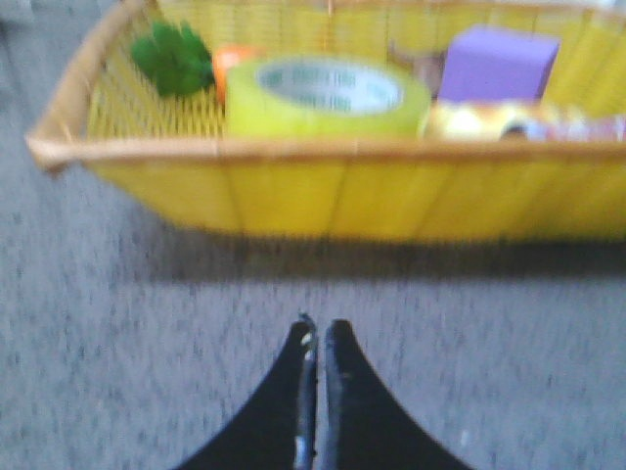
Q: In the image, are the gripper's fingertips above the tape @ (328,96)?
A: No.
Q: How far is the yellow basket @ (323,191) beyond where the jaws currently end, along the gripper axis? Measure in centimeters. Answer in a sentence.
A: Along the gripper's pointing direction, the yellow basket @ (323,191) lies ahead of the fingertips by 8.8 cm.
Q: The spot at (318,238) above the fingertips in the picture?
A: Yes.
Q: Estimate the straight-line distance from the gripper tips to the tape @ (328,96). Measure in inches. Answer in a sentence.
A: The gap from the gripper tips to the tape @ (328,96) is around 8.7 in.
